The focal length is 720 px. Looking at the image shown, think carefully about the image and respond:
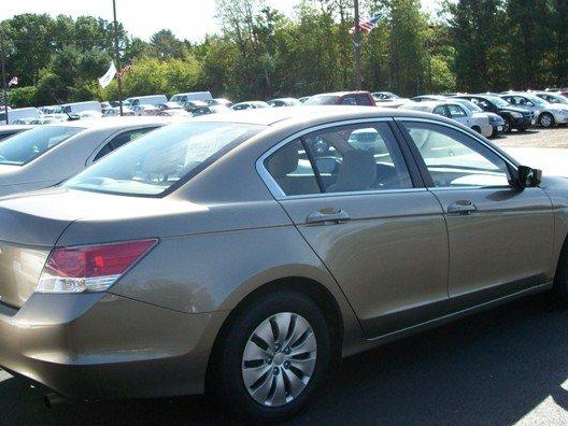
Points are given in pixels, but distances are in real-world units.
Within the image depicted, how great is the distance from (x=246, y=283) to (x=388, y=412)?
1103 mm

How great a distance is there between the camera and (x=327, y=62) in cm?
6202

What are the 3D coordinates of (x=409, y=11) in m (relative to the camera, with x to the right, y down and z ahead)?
(9.98, -16.07, 57.74)

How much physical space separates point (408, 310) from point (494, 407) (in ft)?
2.32

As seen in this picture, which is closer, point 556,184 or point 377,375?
point 377,375

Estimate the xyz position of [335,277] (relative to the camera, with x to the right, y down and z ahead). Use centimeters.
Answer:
(27, 34, 382)

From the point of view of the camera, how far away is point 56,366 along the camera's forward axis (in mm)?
3152

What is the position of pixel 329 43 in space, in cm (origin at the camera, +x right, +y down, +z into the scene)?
(388, -1437, 6137)

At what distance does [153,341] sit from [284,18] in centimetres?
6352

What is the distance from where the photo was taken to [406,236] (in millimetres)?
4166

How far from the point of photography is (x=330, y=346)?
3.94m

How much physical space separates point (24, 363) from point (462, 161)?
10.5 feet

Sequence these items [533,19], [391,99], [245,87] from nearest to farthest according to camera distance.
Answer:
[391,99] < [533,19] < [245,87]

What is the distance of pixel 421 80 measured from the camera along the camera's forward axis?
5958cm

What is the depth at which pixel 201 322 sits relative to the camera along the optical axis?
10.9ft

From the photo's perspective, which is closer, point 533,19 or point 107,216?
point 107,216

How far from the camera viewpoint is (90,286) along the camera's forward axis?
10.4 ft

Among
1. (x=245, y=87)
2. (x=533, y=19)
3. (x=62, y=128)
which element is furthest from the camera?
(x=245, y=87)

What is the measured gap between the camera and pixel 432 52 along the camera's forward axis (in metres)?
67.8

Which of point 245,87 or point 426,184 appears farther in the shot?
point 245,87

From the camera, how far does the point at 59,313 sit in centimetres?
315

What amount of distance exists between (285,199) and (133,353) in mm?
1113

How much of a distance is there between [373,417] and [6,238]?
207 cm
